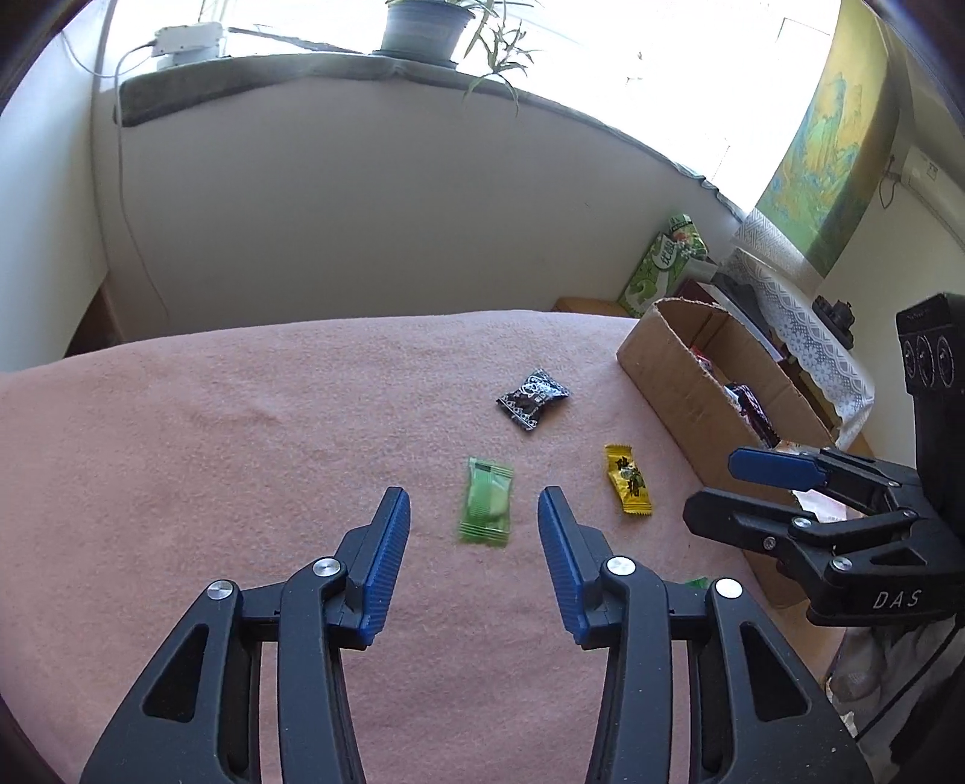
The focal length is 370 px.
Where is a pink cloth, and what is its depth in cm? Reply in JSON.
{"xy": [169, 467], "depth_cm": 13.6}
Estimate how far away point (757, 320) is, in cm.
90.4
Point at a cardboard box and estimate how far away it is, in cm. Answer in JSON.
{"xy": [692, 404], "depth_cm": 23.0}
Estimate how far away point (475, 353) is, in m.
0.254
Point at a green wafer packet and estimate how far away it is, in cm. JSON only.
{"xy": [484, 521], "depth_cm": 17.4}
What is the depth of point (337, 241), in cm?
54.3
